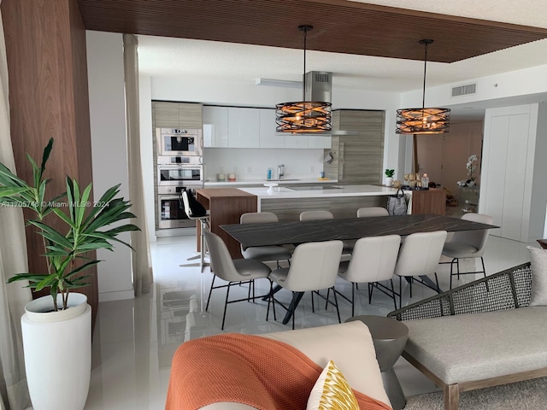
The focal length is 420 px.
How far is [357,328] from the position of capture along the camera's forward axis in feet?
6.24

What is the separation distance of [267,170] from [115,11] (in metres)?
5.44

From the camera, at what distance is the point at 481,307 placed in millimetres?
3037

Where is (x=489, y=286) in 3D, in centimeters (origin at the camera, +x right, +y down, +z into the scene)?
(159, 60, 307)

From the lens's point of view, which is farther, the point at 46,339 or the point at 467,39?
the point at 467,39

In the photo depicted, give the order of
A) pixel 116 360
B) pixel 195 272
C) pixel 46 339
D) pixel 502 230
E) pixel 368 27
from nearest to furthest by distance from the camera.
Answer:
pixel 46 339 < pixel 116 360 < pixel 368 27 < pixel 195 272 < pixel 502 230

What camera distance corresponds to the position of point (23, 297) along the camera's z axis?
8.12 feet

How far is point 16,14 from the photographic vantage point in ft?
8.21

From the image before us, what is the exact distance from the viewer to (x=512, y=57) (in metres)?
5.21

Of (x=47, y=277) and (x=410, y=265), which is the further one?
(x=410, y=265)

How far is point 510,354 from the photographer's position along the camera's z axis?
223cm

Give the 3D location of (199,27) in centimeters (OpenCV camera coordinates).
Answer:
(-65, -155, 364)

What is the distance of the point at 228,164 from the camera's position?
8227 mm

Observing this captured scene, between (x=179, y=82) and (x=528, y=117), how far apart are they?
19.1 feet

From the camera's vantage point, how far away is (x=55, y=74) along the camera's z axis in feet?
8.64

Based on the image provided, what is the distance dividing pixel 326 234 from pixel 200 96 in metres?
4.32

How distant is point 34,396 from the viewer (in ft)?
7.41

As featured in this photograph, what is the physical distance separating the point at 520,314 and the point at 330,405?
203 cm

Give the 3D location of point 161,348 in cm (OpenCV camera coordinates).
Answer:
(-87, 111, 323)

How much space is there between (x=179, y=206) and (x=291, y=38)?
415cm

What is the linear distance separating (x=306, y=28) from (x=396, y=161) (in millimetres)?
5350

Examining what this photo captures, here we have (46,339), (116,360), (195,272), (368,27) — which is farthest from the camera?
(195,272)

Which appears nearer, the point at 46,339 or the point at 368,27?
the point at 46,339
